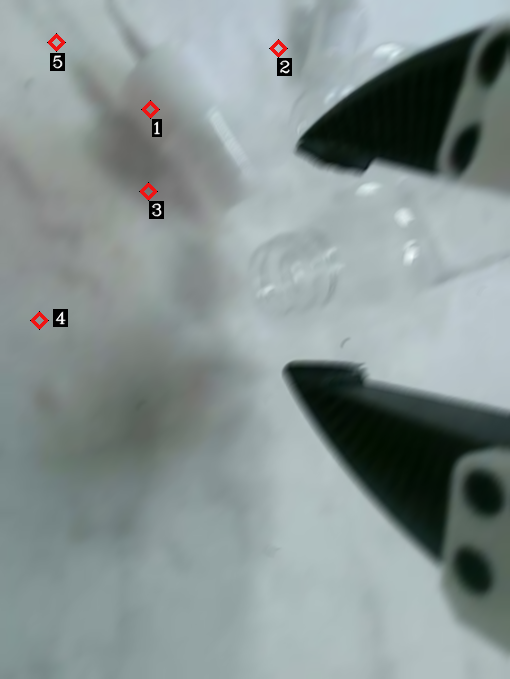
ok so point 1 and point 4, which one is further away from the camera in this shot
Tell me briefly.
Point 1 is more distant.
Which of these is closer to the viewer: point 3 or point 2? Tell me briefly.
Point 3 sits closer.
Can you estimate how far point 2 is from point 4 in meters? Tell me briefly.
Roughly 0.127 m in a straight line.
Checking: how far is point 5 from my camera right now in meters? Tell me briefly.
Its depth is about 0.132 m.
